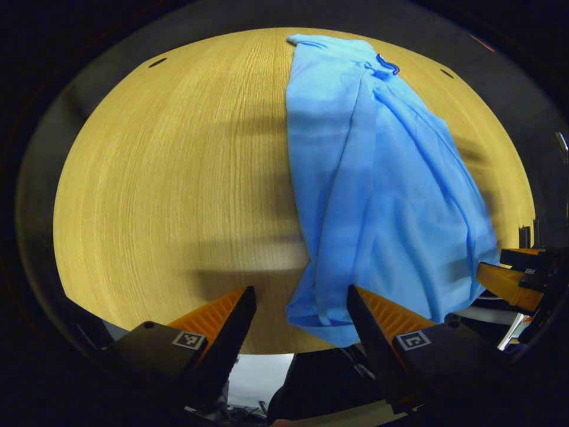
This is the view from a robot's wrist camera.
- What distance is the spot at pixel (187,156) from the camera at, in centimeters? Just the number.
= 17.0
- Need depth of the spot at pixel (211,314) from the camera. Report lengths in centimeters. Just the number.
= 9.5
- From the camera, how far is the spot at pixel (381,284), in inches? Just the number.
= 5.6
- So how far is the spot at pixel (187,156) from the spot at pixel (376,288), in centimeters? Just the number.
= 23.2
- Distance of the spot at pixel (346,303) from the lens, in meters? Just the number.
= 0.136
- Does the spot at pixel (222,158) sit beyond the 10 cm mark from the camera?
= Yes
